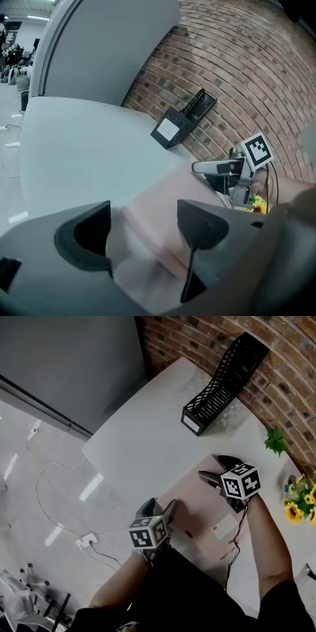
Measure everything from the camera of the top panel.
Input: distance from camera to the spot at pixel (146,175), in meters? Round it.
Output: ~0.19 m
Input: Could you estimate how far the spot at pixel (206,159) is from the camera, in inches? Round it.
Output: ~21 in
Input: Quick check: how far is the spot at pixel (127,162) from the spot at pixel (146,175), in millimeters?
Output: ~48 mm
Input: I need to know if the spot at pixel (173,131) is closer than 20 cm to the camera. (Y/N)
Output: N
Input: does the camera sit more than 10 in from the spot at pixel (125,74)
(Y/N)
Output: Y
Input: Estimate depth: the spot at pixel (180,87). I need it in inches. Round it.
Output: ~18 in
